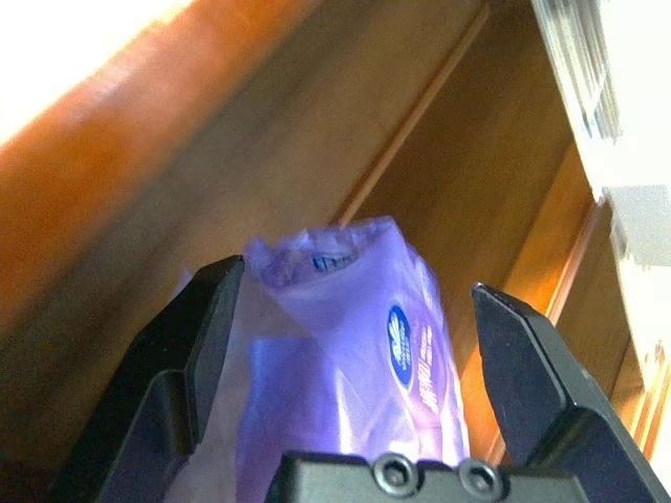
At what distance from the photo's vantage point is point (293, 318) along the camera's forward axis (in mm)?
115

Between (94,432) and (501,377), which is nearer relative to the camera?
(94,432)

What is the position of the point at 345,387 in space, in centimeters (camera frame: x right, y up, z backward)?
(0.2, -3.4, -10.3)

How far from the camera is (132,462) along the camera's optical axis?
2.42 inches

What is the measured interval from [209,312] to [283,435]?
37 mm

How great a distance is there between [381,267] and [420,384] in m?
0.038

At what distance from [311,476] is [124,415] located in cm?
3.0

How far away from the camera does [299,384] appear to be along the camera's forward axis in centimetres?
10.3

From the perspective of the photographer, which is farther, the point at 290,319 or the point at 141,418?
the point at 290,319

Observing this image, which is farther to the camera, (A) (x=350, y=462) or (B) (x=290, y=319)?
(B) (x=290, y=319)

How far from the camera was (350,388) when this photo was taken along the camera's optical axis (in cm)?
10.4

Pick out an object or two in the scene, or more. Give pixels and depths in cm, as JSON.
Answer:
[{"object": "purple box", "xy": [388, 335], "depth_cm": 12.0}]

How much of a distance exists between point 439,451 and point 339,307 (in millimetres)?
53

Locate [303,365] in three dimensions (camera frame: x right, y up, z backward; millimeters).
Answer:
(-8, -29, -105)

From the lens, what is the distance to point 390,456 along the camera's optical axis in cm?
6.5

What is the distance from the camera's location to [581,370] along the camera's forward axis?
0.079 metres

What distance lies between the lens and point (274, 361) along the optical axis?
10.9 cm

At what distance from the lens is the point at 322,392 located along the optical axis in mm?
101
